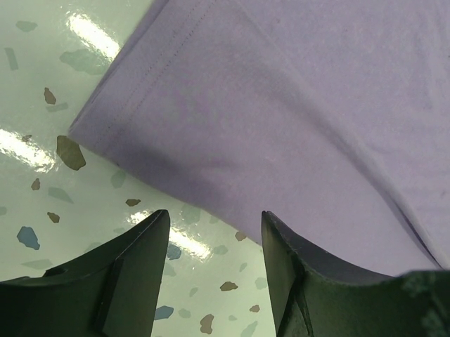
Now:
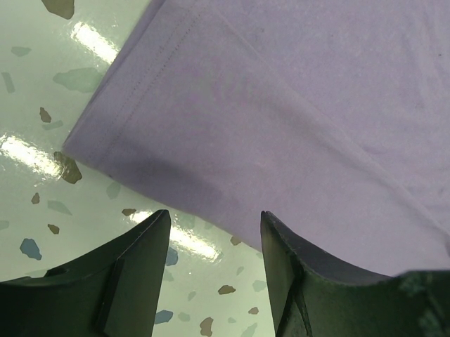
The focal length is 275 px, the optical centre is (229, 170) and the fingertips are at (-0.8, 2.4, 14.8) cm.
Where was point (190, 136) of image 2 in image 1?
[201, 127]
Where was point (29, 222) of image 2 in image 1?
[27, 209]
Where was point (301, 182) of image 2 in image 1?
[309, 179]
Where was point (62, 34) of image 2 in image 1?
[71, 11]
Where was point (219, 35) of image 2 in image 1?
[235, 22]
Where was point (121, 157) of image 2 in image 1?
[129, 145]
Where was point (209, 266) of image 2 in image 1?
[212, 261]
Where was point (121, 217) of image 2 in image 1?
[124, 208]
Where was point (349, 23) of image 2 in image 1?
[363, 19]
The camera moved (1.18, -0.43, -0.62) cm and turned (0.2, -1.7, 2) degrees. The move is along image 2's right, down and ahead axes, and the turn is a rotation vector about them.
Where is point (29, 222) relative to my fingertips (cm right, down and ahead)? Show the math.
In image 1: (27, 209)
Lens distortion: small
With the camera's turn undone = (27, 209) rotated by (-0.2, 1.7, -2) degrees = (41, 216)
Parallax in x = 41 − 29 = 12 px
Pixels from centre = 41 − 229 = -188 px
Depth = (focal length × move right − pixels from centre × move ahead) / parallax = (275 × 1.18 − (-188) × (-0.62)) / 12 = (324.5 − 116.56) / 12 = 207.94 / 12 = 17.3 cm
Right of the camera ≈ -12.8 cm
Down from the camera ≈ 3.3 cm
Offset = (right, down, depth) − fingertips = (-12.8, 3.3, 17.3) − (-0.8, 2.4, 14.8) = (-12.0, 0.9, 2.5) cm
Between the fingers? no
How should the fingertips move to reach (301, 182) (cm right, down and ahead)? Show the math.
In image 1: (309, 179)
Lens distortion: small
With the camera's turn undone = (309, 179) rotated by (-0.2, 1.7, -2) degrees = (318, 177)
Parallax in x = 318 − 301 = 17 px
Pixels from centre = 318 − 229 = 89 px
Depth = (focal length × move right − pixels from centre × move ahead) / parallax = (275 × 1.18 − 89 × (-0.62)) / 17 = (324.5 − (-55.18)) / 17 = 379.68 / 17 = 22.3 cm
Right of the camera = (x − centre x) × depth / focal length = (301 − 229) × 22.3 / 275 = 5.8 cm
Down from the camera = (y − centre y) × depth / focal length = (182 − 170) × 22.3 / 275 = 1.0 cm
Offset = (right, down, depth) − fingertips = (5.8, 1.0, 22.3) − (-0.8, 2.4, 14.8) = (6.6, -1.4, 7.5) cm
Between the fingers? no
